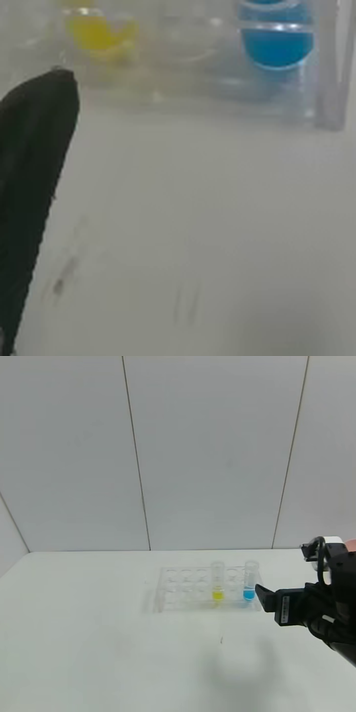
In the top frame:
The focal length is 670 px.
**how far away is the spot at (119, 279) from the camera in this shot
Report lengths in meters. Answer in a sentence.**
The spot at (119, 279) appears at a camera distance of 0.268 m.

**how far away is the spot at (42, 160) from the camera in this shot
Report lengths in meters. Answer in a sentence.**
The spot at (42, 160) appears at a camera distance of 0.108 m.

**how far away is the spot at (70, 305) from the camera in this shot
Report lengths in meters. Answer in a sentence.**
The spot at (70, 305) appears at a camera distance of 0.268 m.

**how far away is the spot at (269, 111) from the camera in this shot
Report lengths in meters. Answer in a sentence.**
The spot at (269, 111) appears at a camera distance of 0.281 m.

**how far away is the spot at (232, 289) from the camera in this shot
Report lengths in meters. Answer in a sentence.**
The spot at (232, 289) appears at a camera distance of 0.255 m.

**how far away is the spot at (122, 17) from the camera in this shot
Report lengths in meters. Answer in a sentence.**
The spot at (122, 17) appears at a camera distance of 0.264 m.

